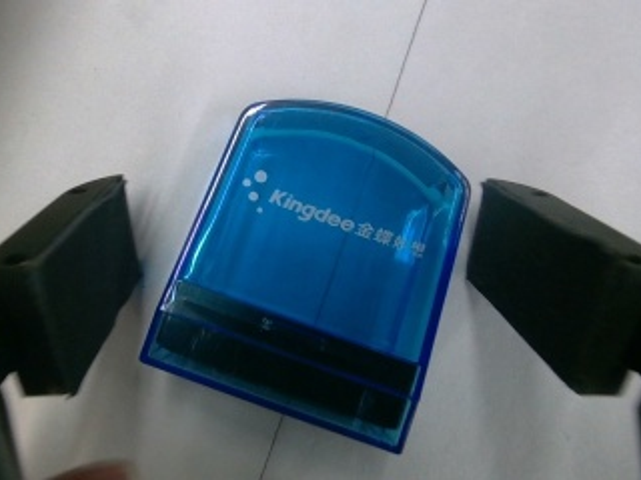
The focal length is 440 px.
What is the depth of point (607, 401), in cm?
9.9
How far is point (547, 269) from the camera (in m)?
0.070
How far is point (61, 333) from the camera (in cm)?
6.2
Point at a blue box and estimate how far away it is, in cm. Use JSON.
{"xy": [317, 271], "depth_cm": 8.1}
